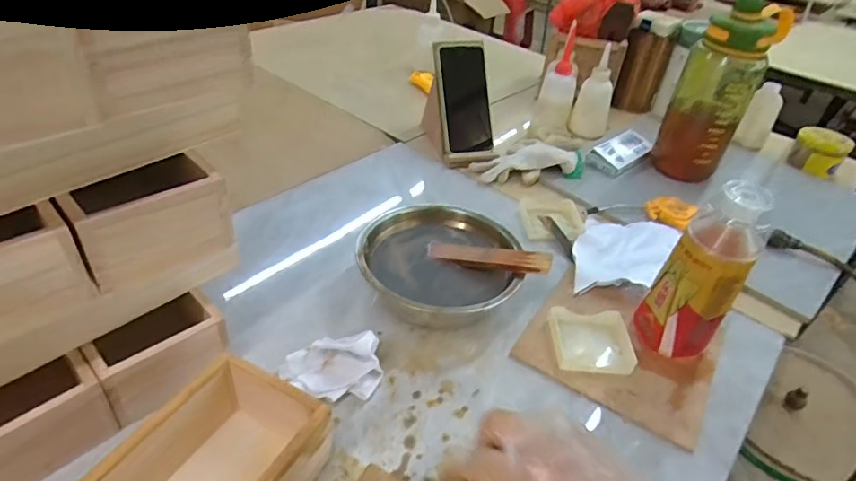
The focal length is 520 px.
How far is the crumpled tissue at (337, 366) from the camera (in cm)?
47.1
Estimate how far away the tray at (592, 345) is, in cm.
53.1
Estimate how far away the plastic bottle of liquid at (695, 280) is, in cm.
50.6
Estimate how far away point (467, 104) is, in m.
0.818
